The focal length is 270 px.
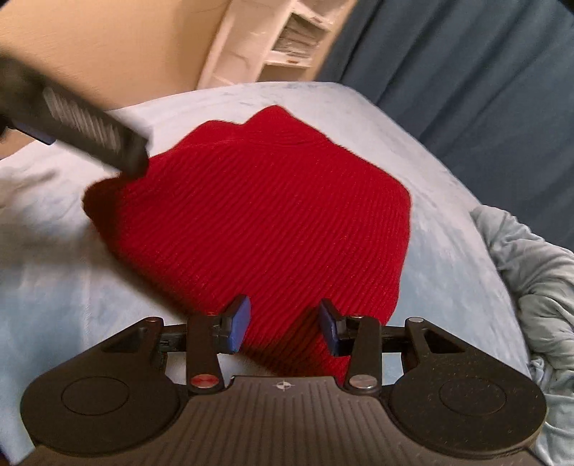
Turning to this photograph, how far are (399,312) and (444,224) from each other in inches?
16.05

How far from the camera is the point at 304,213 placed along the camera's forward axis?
0.214m

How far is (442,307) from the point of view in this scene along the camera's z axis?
1.221 feet

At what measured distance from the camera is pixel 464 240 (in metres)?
0.626

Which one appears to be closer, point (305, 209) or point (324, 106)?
point (305, 209)

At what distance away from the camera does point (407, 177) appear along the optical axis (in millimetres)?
678

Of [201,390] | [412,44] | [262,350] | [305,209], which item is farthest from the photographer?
[412,44]

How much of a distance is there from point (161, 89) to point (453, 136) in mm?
1302

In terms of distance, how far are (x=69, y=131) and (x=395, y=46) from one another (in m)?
1.342

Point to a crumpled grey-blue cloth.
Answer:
(530, 265)

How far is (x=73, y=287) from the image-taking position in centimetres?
14.3

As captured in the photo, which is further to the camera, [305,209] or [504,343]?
[504,343]

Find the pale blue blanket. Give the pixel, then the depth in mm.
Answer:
[72, 286], 143 mm

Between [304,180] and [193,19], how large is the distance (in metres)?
0.899

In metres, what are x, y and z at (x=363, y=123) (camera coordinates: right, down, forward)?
(0.268, -0.408, 0.847)

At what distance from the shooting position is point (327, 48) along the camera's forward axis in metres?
1.084

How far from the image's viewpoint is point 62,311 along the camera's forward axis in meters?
0.129

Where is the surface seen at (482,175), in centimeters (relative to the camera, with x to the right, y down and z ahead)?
(97.0, -32.1, 104.4)

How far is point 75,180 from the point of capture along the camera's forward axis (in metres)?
0.197
